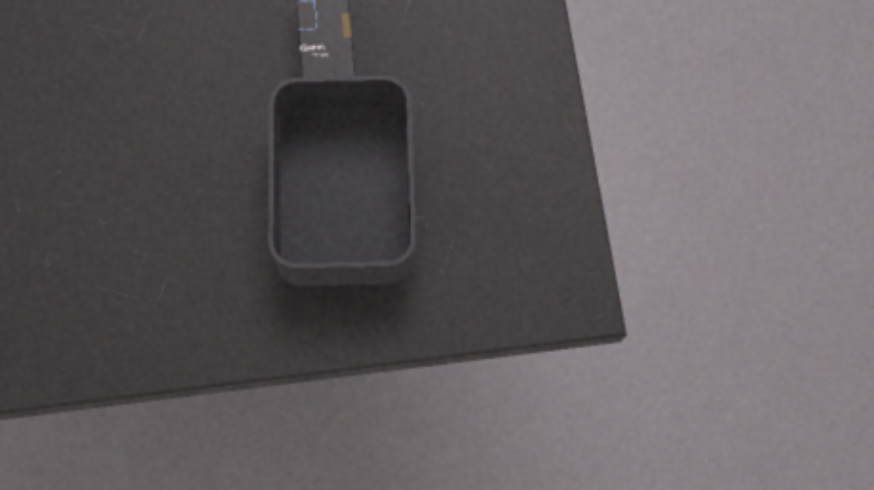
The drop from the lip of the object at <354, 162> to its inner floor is 2.0 inches.
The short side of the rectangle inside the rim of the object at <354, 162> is 3.4 inches.
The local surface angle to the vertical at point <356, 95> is 0 deg.
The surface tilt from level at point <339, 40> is 0 deg.
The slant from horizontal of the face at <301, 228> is 0 deg.
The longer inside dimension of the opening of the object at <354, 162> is 4.7 inches.
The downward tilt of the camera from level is 76 deg.
